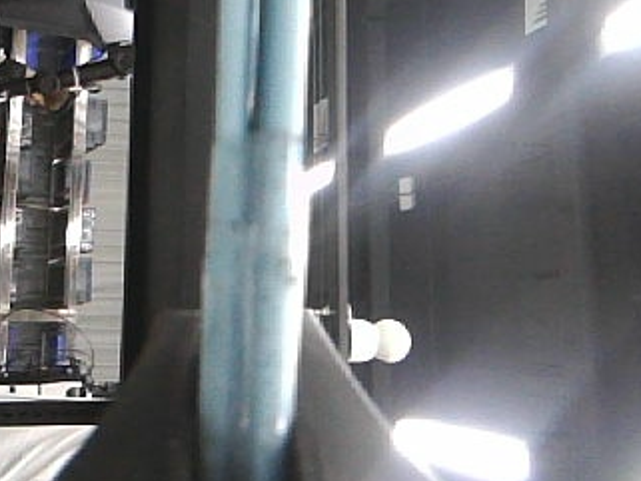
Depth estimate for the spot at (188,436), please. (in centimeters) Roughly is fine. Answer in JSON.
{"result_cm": 9}
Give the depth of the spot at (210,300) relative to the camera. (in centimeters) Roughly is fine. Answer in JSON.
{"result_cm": 10}
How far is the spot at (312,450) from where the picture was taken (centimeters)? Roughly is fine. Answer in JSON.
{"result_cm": 9}
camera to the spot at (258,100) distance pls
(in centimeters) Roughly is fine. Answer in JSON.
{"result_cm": 11}
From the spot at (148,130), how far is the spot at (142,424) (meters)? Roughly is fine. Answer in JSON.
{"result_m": 2.04}
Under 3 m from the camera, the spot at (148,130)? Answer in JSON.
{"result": true}
